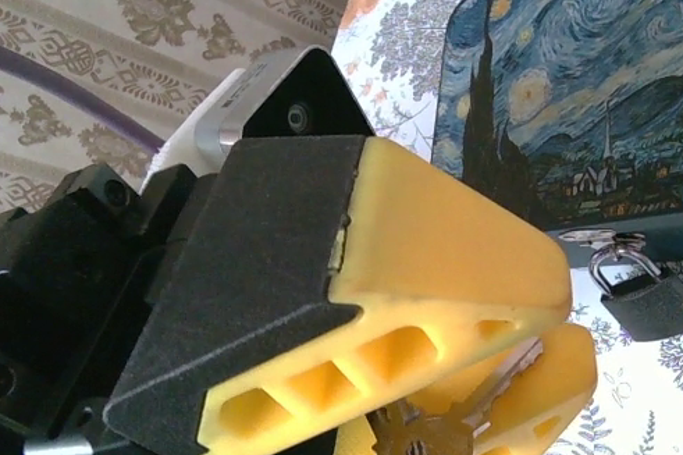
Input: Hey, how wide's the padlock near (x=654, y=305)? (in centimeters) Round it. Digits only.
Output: 3
